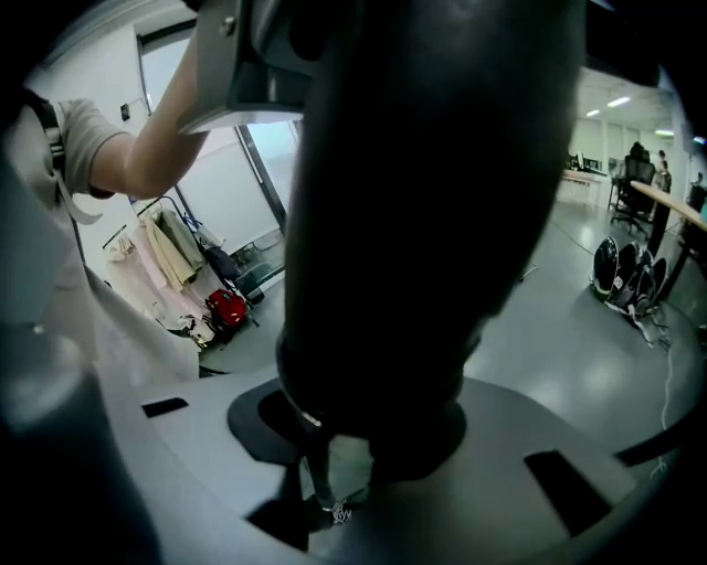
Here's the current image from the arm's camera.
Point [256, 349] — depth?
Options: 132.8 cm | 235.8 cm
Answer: 132.8 cm
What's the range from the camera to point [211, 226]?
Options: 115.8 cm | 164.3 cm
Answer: 164.3 cm
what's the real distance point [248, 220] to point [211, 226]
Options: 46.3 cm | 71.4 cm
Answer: 46.3 cm
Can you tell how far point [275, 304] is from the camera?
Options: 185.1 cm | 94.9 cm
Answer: 185.1 cm
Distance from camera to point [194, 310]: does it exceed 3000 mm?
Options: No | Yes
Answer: No
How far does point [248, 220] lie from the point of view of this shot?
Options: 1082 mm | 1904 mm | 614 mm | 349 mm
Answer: 1904 mm
